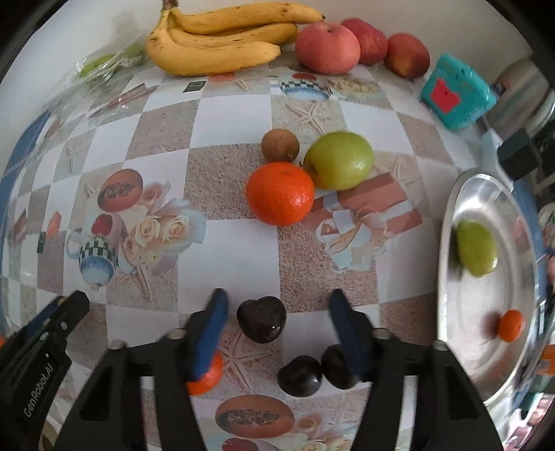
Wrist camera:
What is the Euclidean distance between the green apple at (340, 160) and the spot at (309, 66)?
around 15.5 cm
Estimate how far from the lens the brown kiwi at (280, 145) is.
around 12.7 cm
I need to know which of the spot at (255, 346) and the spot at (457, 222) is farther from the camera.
the spot at (457, 222)
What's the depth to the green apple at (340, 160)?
around 11.4 cm
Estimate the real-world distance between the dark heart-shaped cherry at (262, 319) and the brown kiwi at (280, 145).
around 10.4 cm
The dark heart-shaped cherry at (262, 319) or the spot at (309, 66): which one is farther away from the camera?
the spot at (309, 66)
